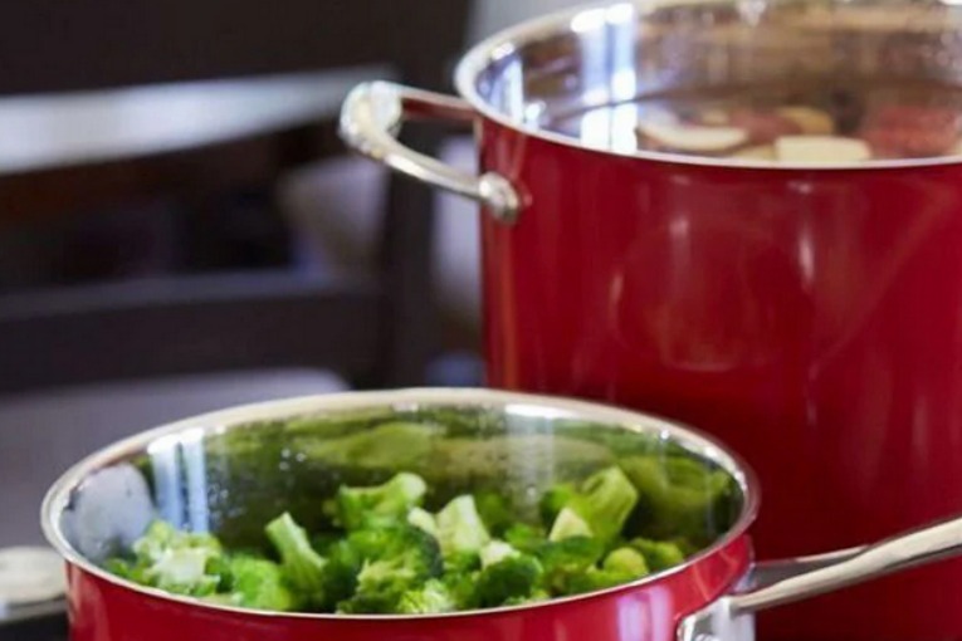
How long is the stainless steel rim at (398, 406) please?
=> 0.180 m
